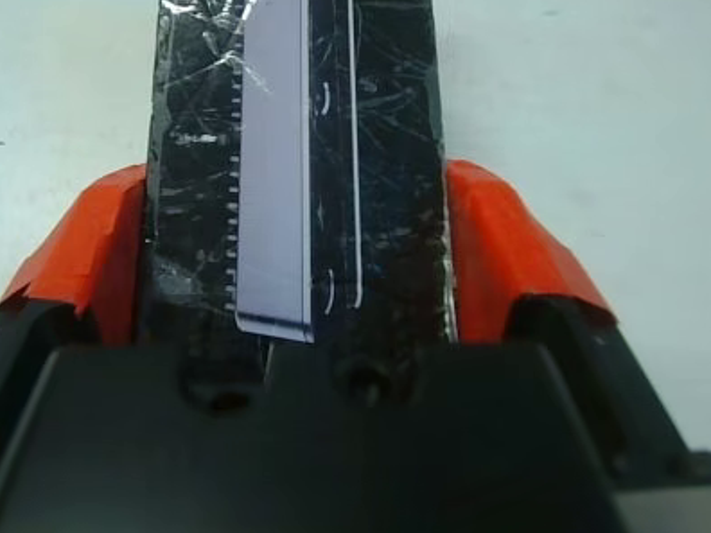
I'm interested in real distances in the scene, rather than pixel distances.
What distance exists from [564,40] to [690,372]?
11.0cm

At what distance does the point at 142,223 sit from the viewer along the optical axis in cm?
10.3

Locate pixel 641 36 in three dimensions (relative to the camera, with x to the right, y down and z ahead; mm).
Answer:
(97, -78, 189)

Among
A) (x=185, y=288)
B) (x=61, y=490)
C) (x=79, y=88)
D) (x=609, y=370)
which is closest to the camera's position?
(x=61, y=490)

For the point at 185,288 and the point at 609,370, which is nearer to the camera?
the point at 609,370

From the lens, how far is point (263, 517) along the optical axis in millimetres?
47

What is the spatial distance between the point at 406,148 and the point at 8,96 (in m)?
0.111

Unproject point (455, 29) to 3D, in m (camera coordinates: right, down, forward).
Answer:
(0.033, -0.078, 0.177)

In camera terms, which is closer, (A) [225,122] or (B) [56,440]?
(B) [56,440]

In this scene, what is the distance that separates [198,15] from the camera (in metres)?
0.112

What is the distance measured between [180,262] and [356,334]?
0.118 ft

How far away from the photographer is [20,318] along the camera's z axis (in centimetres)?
7.3

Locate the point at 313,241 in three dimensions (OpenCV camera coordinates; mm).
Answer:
(-8, -5, 104)

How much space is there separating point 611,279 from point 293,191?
0.286 feet

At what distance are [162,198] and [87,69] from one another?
0.072 m

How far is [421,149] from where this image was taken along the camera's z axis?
0.112 m

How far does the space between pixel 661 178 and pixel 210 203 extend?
0.129m

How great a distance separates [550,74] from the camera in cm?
17.4

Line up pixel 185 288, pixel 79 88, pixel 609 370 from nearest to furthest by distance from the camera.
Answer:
pixel 609 370 → pixel 185 288 → pixel 79 88

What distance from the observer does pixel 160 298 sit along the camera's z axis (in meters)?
0.099

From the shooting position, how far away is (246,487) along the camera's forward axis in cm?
4.9

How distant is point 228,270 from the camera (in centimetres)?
10.1
